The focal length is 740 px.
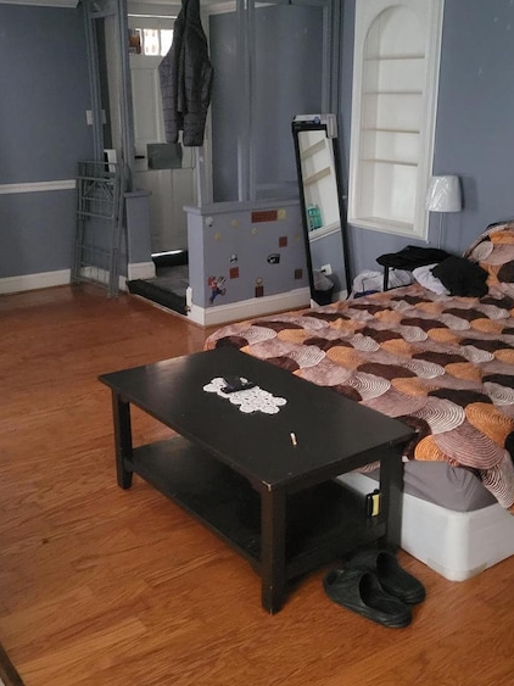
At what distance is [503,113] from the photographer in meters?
4.06

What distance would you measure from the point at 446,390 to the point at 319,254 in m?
2.87

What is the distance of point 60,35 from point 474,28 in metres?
3.19

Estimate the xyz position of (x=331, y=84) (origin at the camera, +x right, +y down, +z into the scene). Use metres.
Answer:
(0.52, -1.79, 5.04)

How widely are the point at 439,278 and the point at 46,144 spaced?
11.3ft

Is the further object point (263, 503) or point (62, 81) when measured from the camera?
point (62, 81)

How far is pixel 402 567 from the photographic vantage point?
8.12 feet

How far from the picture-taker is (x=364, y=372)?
9.38ft

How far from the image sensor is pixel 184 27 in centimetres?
425

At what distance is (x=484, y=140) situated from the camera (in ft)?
13.8

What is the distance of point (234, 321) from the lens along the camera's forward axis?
509 centimetres

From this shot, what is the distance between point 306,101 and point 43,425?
3083 millimetres

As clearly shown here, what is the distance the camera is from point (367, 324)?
342 cm

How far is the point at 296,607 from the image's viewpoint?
230 centimetres

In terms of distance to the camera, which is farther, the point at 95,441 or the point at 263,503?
the point at 95,441

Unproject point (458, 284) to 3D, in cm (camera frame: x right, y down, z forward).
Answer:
(106, -31, 385)

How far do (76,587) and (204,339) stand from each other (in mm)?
2471

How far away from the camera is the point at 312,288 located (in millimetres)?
5176

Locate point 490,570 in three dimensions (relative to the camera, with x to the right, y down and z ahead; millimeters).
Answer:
(774, 754, 2451)

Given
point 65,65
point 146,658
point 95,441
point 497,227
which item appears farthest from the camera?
point 65,65

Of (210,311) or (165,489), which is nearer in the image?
(165,489)

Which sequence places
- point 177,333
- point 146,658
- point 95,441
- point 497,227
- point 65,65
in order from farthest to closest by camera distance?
point 65,65, point 177,333, point 497,227, point 95,441, point 146,658

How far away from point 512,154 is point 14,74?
368cm
